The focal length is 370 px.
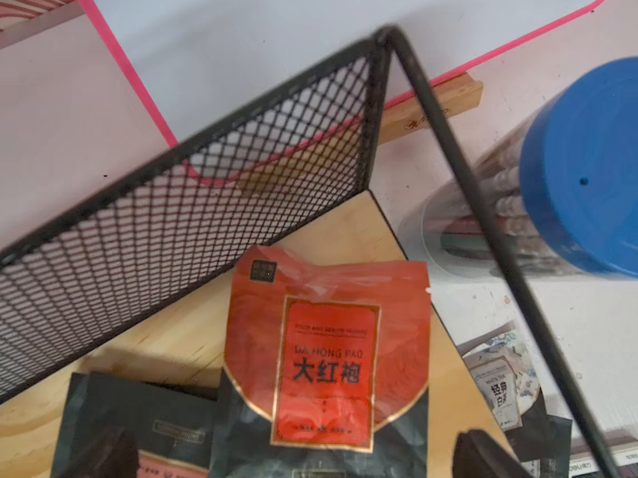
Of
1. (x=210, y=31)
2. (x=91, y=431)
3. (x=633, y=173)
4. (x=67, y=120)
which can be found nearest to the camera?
(x=633, y=173)

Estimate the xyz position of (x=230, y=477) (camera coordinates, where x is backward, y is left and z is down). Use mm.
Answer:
(-136, 33, 82)

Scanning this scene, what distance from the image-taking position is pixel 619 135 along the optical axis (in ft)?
0.401

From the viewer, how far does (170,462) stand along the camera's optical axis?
0.460ft

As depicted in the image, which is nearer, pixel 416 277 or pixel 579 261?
pixel 579 261

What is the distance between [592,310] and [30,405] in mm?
385

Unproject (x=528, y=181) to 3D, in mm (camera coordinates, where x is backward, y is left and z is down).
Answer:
(-129, -71, -18)

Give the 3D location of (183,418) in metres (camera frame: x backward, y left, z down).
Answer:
(-0.144, 0.053, 0.066)

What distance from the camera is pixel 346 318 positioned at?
14.4 cm

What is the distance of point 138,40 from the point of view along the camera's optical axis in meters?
0.196

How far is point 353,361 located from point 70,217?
0.103m

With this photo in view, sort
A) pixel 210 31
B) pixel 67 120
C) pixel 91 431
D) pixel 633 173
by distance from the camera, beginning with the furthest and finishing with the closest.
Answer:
pixel 67 120
pixel 210 31
pixel 91 431
pixel 633 173

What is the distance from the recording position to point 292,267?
0.498ft

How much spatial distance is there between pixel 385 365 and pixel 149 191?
0.101 meters

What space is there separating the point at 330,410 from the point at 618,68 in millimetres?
145

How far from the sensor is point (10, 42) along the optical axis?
360 mm

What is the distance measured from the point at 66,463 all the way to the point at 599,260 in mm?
203

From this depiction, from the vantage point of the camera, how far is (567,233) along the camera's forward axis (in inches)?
4.69

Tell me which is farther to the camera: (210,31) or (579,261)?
(210,31)

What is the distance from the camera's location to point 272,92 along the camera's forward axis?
0.270ft

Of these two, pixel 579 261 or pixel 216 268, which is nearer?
pixel 579 261

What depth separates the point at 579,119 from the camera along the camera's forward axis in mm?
123

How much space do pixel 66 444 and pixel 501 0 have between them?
0.356 m
